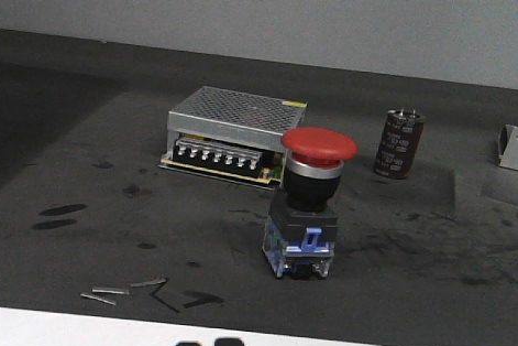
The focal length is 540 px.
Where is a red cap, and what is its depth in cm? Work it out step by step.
Location: (315, 146)
Edge pixels: (282, 142), (356, 152)
Apparent span = √((356 − 282)² + (152 − 142)²) = 75 px
Physical span ≈ 3.7 cm
Distance = focal length × physical span ÷ apparent span = 540 × 3.7 ÷ 75 = 26.6 cm
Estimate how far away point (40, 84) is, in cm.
60.9
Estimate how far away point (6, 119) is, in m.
0.490
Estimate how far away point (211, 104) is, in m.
0.458
